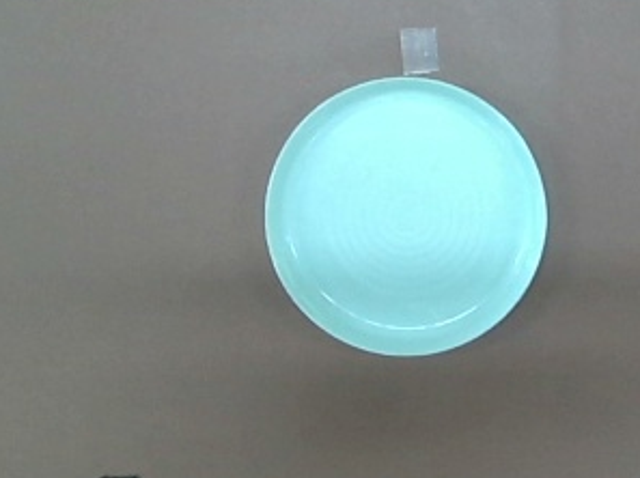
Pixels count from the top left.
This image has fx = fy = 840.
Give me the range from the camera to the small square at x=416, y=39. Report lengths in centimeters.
It's roughly 56.1 centimeters from the lens.
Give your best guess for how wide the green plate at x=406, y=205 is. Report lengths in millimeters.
roughly 186 millimeters
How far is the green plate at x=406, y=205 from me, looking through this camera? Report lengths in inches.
Maybe 22.3 inches.
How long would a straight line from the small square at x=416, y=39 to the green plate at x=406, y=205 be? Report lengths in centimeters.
About 11.2 centimeters, straight-line.
